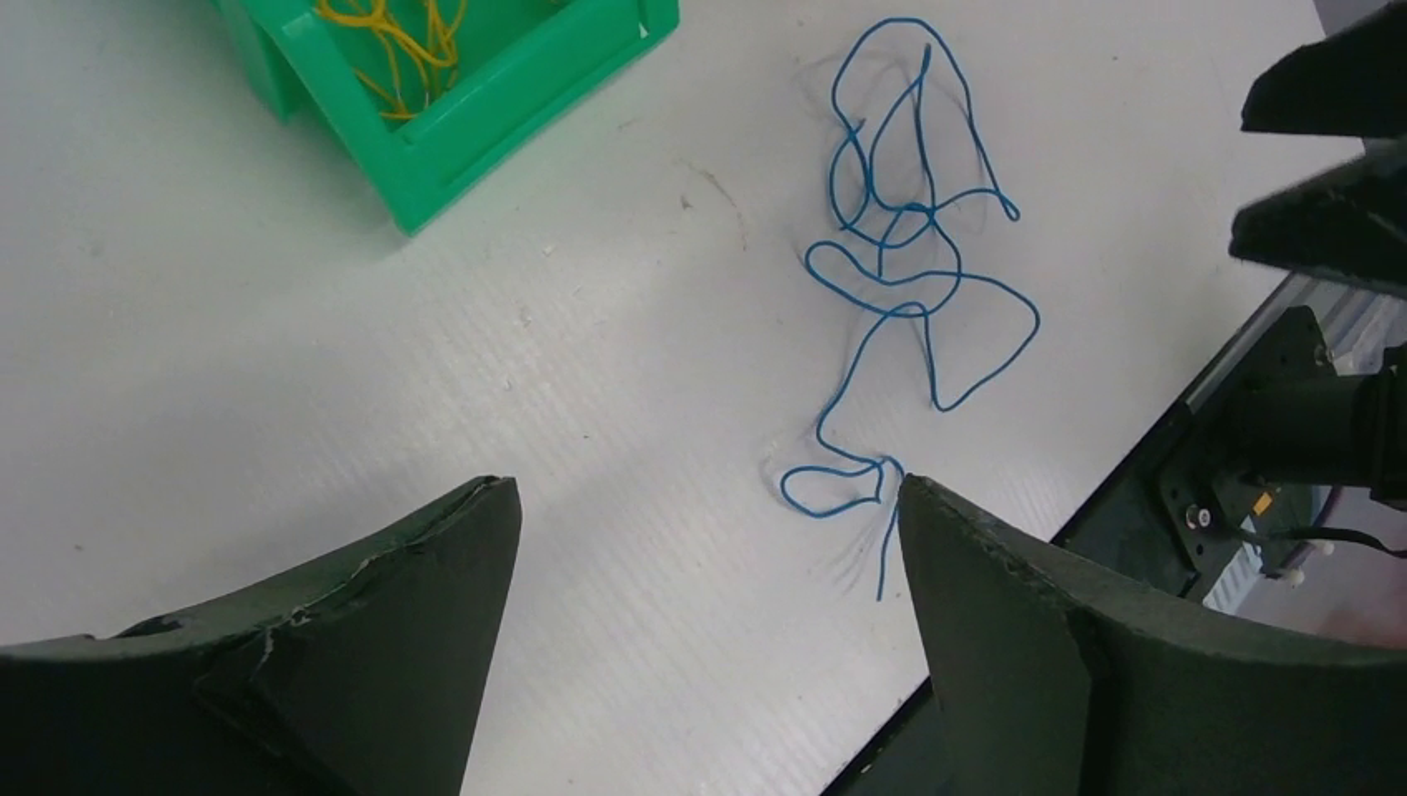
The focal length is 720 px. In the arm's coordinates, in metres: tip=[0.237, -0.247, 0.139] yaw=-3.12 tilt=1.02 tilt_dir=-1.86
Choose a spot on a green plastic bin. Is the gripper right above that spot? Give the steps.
Green plastic bin: pixel (545, 48)
Where the gripper would land: (554, 481)
Gap right in the picture ~ -0.018 m
Gap up in the picture ~ 0.129 m
Picture right, in the arm's axes = (cos(yaw), sin(yaw)) = (cos(-3.12), sin(-3.12)) = (-1.000, -0.022)
Picture up, in the arm's axes = (-sin(yaw), cos(yaw)) = (0.022, -1.000)
Move = gap right * picture right + gap up * picture up = -0.018 * (-1.000, -0.022) + 0.129 * (0.022, -1.000) = (0.021, -0.129) m
Goal = tip + move = (0.237, -0.247) + (0.021, -0.129) = (0.258, -0.376) m
Distance to move = sqrt(0.021**2 + (-0.129)**2) = 0.131 m
Lined up (within 0.02 m)? 0.131 >= 0.02, so no
